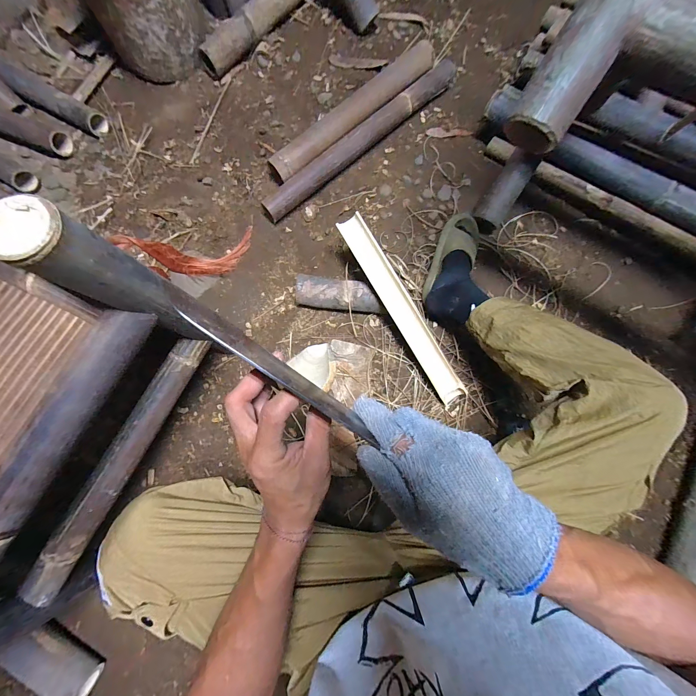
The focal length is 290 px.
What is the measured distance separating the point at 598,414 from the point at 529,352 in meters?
0.14

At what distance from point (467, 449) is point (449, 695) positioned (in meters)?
0.20

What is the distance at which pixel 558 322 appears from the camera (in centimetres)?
50.1

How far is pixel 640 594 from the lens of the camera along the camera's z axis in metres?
0.22

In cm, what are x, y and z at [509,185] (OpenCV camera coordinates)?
(39.1, -39.5, 71.0)

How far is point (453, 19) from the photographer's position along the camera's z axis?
92.9 cm

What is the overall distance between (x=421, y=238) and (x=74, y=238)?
709 mm

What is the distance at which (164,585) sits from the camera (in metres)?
0.31

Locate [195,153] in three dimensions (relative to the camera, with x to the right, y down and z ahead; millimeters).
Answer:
(-453, -575, 866)

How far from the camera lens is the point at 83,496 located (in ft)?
1.73

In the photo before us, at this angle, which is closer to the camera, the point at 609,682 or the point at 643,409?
the point at 609,682

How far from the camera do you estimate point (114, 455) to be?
1.752ft

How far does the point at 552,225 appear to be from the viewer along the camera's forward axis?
0.79 m

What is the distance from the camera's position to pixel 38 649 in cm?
56.3

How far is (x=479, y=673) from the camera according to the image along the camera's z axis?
24.7cm

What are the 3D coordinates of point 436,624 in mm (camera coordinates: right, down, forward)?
(87, 275, 290)

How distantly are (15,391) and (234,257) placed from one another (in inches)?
20.80

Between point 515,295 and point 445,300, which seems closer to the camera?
point 445,300

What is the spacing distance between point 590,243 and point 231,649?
108.1cm

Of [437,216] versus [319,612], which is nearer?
[319,612]

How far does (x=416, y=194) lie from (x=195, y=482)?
839mm

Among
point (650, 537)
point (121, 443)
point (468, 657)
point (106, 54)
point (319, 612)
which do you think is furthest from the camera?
point (106, 54)

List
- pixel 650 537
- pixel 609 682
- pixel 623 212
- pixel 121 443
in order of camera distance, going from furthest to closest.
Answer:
pixel 623 212
pixel 650 537
pixel 121 443
pixel 609 682
